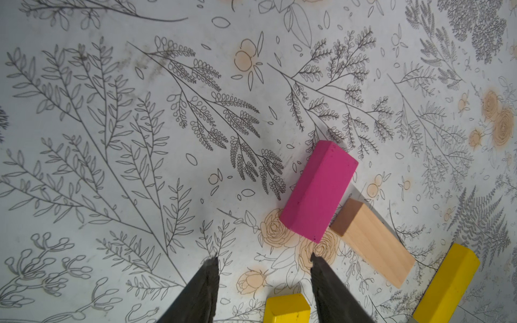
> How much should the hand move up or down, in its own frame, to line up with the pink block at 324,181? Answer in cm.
Up 2.4 cm.
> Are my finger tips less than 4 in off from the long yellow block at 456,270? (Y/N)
N.
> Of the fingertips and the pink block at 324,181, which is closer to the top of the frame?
The pink block at 324,181.
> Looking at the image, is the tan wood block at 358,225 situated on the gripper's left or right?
Right.
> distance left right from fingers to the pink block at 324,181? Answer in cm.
Right 4.2 cm.
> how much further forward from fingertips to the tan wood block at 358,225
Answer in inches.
About 1.5 in.
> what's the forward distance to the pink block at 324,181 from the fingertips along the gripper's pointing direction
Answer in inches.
About 1.5 in.
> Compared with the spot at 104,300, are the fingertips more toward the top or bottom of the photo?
Top.
